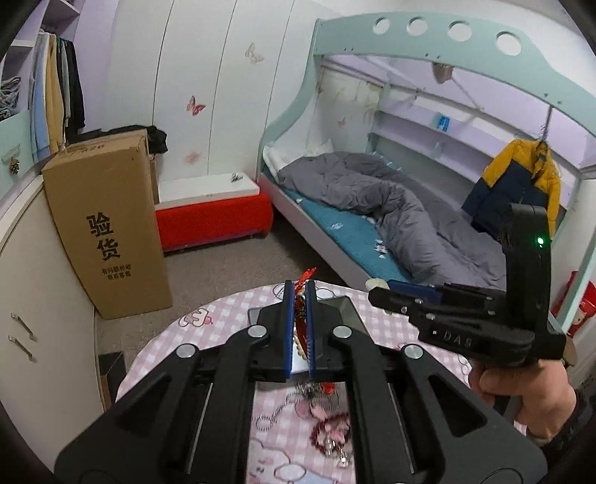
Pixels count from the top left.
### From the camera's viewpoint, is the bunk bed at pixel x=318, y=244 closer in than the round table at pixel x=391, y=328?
no

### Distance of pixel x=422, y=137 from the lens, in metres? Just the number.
1.666

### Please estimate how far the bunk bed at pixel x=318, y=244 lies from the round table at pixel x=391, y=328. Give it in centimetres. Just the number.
86.3

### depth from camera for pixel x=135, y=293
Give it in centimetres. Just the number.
86.0

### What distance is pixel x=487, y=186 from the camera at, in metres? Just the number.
1.096

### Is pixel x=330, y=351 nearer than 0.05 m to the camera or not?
no

